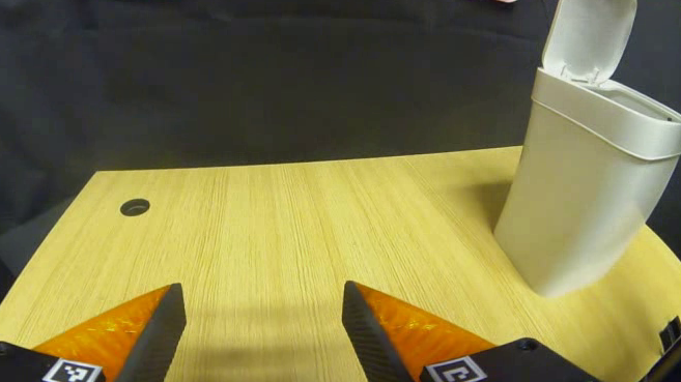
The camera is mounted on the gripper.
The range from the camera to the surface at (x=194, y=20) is 369 mm.
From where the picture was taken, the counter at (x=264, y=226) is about 495 mm away.
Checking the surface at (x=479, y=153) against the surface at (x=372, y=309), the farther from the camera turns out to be the surface at (x=479, y=153).
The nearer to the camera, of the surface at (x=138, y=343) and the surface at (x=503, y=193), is the surface at (x=138, y=343).
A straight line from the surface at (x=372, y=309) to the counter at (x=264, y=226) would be 386 mm long.
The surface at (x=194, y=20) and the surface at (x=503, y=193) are 634 mm apart.
